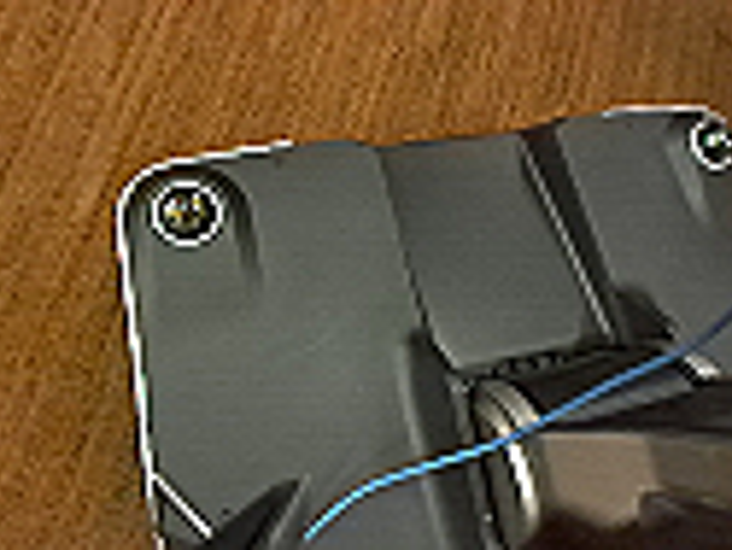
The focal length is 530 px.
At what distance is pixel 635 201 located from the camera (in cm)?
53.0

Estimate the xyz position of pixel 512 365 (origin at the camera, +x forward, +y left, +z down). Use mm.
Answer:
(472, -132, 82)

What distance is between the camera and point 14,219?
2.252 ft

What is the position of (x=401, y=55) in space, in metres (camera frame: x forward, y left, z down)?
(0.836, -0.056, -0.346)

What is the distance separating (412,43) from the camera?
33.22 inches

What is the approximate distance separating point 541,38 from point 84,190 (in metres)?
0.752

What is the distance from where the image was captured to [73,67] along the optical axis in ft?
2.394

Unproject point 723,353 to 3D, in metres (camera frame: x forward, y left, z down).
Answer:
(0.499, -0.345, 0.076)

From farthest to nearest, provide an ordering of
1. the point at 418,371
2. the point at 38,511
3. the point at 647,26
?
1. the point at 647,26
2. the point at 38,511
3. the point at 418,371

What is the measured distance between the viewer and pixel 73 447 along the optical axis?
2.159 ft

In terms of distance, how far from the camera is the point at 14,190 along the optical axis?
2.269 feet

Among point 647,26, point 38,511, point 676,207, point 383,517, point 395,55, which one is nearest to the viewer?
point 383,517

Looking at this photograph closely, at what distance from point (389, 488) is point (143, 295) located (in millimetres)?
240

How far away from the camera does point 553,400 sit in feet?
1.147

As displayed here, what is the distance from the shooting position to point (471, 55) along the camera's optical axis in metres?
0.862

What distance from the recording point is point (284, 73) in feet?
2.591

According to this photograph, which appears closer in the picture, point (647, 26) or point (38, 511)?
point (38, 511)

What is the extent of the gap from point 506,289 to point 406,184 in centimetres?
14.3

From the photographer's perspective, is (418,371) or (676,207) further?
(676,207)

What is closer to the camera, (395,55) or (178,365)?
(178,365)

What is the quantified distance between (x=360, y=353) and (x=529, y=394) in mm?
140

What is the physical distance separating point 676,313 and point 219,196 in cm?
43.7

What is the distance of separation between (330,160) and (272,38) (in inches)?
16.54
